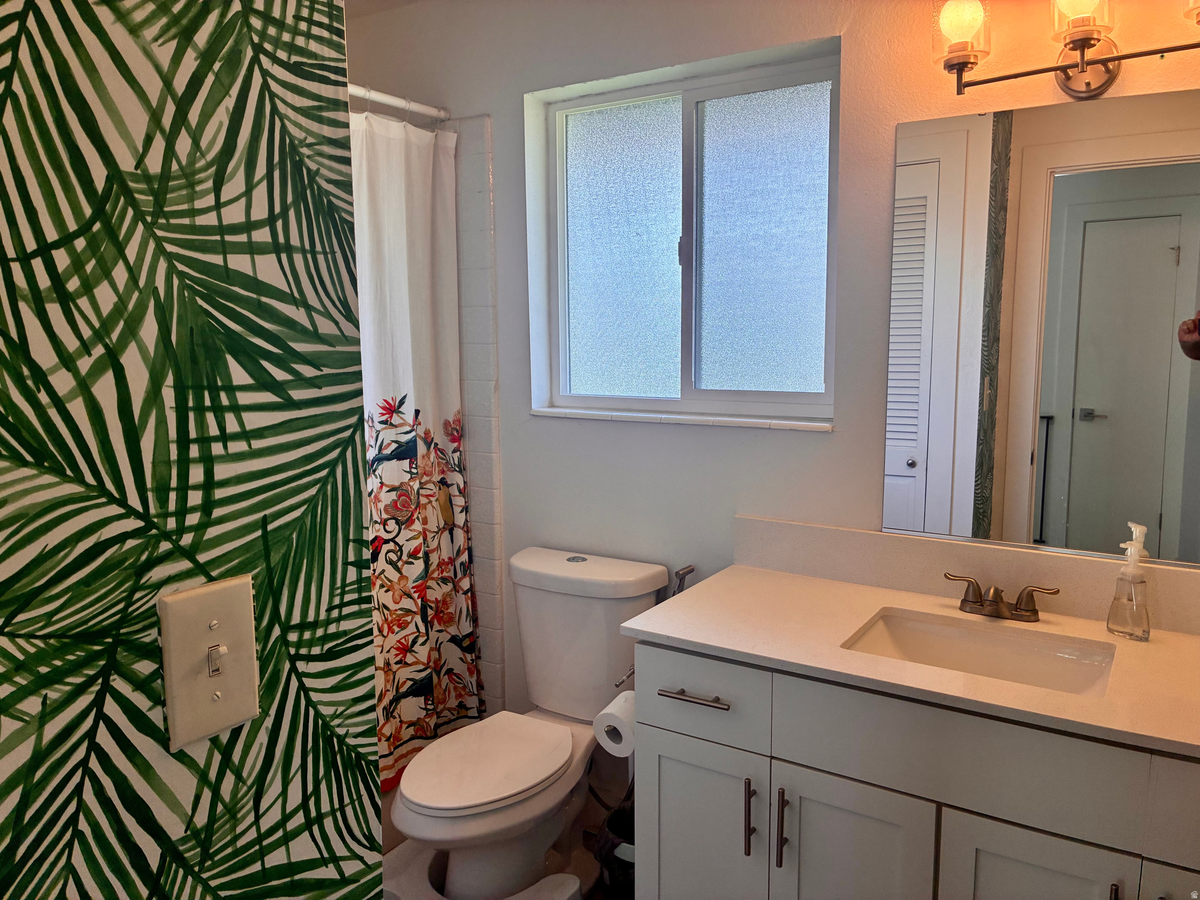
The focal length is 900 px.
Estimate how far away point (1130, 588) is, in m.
1.721
